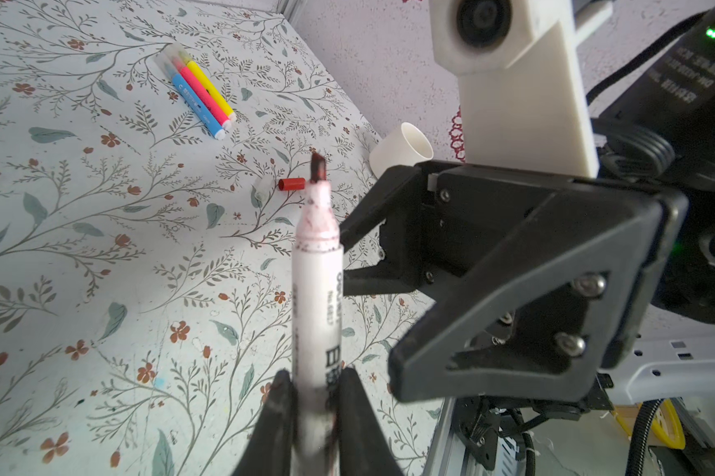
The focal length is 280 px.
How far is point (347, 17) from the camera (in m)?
0.635
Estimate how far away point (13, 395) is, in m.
0.179
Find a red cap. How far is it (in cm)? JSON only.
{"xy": [288, 184], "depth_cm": 38.5}
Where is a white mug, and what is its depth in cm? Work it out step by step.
Location: (404, 148)
Opposite edges: (369, 157), (426, 137)
Apparent size = √((426 − 369)² + (157 − 137)²) = 60 px
Real size ≈ 11.2 cm
Depth = focal length × real size / apparent size = 280 × 11.2 / 60 = 52.3 cm
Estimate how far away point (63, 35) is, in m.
0.318
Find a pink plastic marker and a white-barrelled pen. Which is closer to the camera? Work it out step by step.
Pink plastic marker: pixel (170, 50), depth ≈ 38.3 cm
White-barrelled pen: pixel (315, 250), depth ≈ 7.9 cm
Comparison: 7.9 < 38.3
Closer: white-barrelled pen
